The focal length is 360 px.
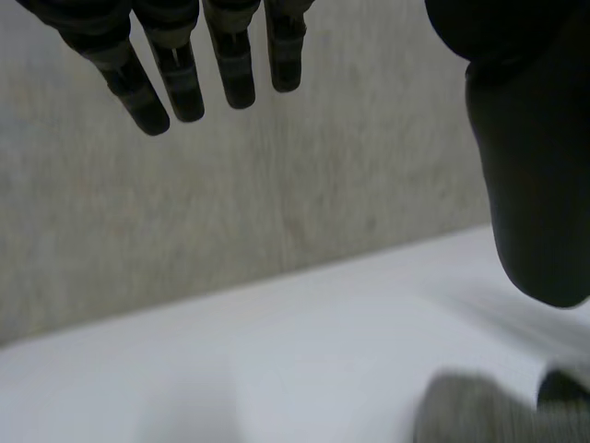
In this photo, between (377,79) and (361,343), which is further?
(377,79)

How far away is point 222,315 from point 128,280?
7.85 inches

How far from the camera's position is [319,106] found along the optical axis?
0.73 metres

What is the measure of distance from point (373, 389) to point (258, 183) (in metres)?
0.45

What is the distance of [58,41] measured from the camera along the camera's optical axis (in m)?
0.57

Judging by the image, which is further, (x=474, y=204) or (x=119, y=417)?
(x=474, y=204)

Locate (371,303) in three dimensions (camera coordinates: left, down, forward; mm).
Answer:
(-127, 132, 609)

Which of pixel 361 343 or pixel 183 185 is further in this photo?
pixel 183 185

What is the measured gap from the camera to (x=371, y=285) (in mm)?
671

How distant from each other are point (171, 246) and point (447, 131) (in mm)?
661

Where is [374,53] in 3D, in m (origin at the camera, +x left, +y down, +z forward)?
(-0.164, -0.355, 0.750)

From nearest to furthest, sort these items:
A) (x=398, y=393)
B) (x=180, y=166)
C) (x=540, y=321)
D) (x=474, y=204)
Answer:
(x=398, y=393)
(x=540, y=321)
(x=180, y=166)
(x=474, y=204)

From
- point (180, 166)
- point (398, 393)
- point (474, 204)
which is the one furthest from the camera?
point (474, 204)

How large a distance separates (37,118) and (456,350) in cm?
72.0

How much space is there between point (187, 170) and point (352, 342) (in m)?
0.42

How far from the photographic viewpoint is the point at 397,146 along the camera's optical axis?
805mm

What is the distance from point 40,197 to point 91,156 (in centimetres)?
11.0

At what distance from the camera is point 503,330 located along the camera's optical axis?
47.8 cm

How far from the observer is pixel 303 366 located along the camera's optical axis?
1.528ft

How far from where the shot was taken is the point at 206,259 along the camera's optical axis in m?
0.72

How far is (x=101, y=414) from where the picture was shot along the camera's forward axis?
43.6 cm

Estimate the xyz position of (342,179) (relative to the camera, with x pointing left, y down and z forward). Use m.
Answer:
(-0.100, -0.097, 0.778)

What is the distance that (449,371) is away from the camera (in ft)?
1.36
